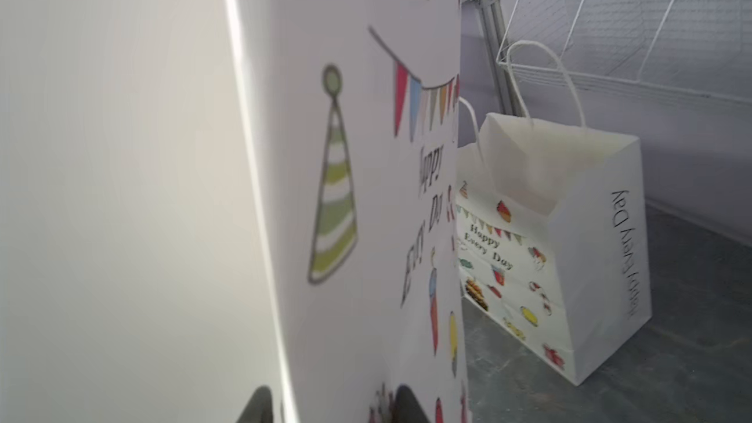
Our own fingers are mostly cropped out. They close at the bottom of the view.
**Given the gripper's current pointing direction, how far ahead of the fingertips is the bag @ x=540, y=268? Give it in meters. Return JSON.**
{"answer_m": 0.29}

**Estimate how far the bag @ x=540, y=268 sits to the left or right of the gripper tips. Give it in meters. Return JSON. Positive means right.**
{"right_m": 0.23}

